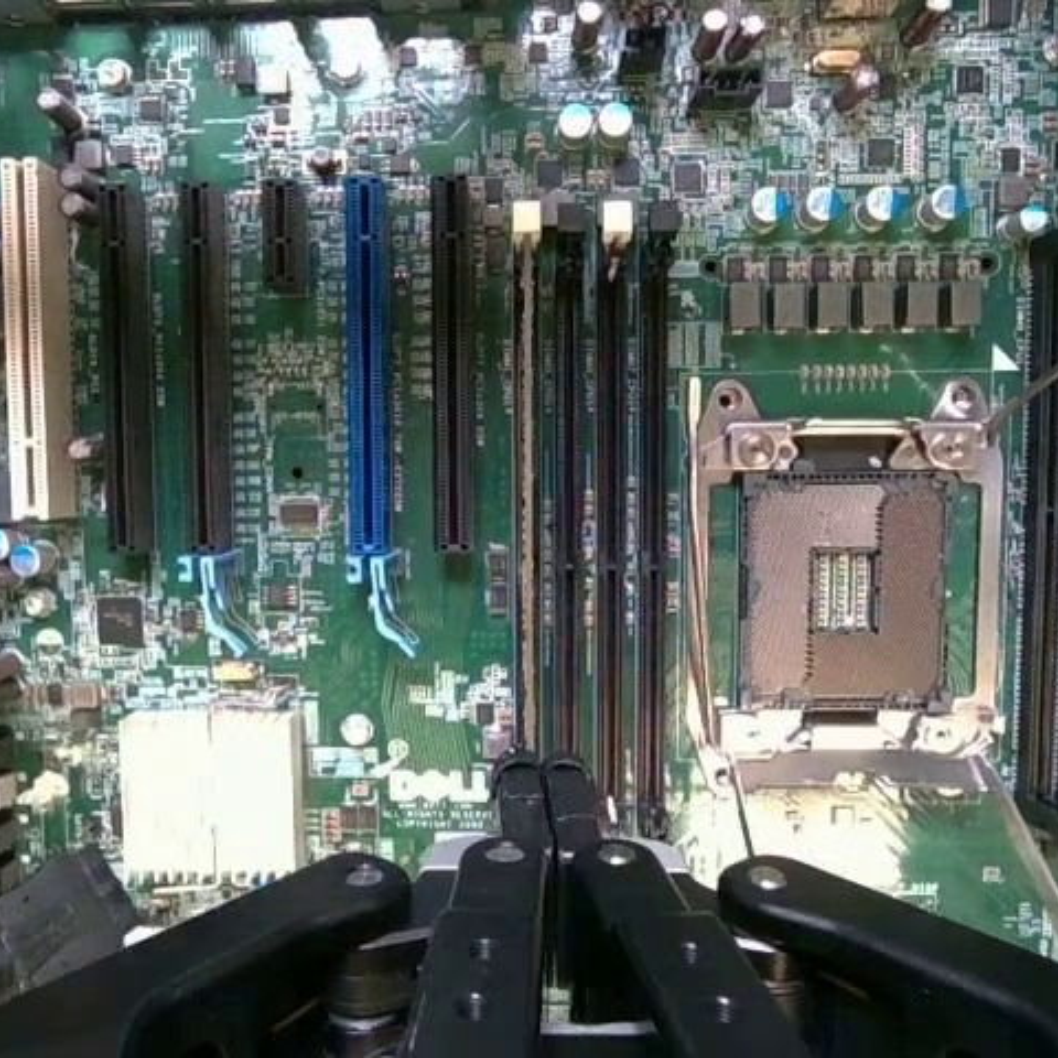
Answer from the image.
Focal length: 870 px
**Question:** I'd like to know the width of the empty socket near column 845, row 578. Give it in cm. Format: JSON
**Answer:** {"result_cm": 4.6}

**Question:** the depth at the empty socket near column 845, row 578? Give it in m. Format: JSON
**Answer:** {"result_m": 0.213}

